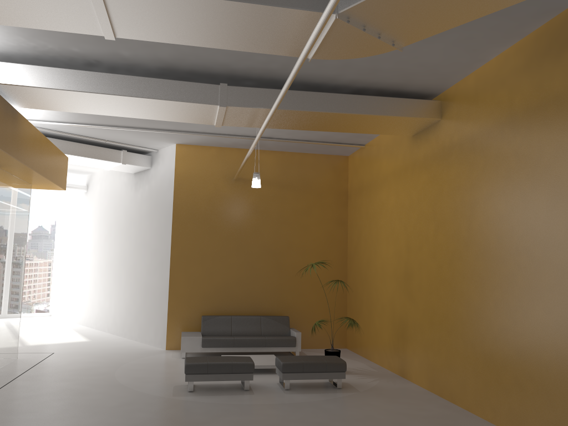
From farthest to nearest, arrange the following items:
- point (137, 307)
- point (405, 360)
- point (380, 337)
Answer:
point (137, 307) → point (380, 337) → point (405, 360)

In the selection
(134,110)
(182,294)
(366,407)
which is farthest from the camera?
(182,294)

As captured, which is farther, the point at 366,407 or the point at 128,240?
the point at 128,240

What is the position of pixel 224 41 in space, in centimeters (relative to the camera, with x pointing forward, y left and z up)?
(508, 61, 177)

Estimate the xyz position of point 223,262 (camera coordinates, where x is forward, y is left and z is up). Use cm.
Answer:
(1093, 135, -109)

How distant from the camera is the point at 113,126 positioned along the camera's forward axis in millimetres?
9713

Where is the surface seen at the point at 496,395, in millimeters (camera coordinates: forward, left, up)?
(5864, -2529, -2172)

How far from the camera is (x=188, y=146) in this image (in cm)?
1105

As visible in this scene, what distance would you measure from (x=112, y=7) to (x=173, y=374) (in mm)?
5889

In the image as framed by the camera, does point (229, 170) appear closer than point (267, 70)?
No

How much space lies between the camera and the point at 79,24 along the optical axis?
4785 mm

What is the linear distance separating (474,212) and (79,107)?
572 centimetres

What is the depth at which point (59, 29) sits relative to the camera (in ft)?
16.1

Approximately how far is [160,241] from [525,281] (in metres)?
7.90

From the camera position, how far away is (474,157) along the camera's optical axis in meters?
6.54

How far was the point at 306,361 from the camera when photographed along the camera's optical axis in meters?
7.39

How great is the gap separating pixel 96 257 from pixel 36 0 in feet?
34.7

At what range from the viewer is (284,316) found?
35.2ft

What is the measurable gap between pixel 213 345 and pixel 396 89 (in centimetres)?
587

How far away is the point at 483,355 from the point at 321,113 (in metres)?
3.91

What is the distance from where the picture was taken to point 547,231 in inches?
203

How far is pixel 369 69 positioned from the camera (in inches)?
262

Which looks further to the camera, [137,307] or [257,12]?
[137,307]
